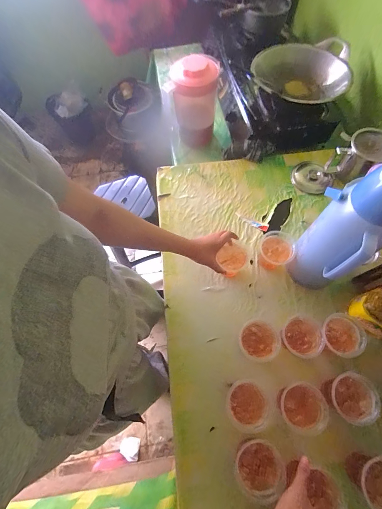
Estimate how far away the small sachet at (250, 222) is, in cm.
78.4
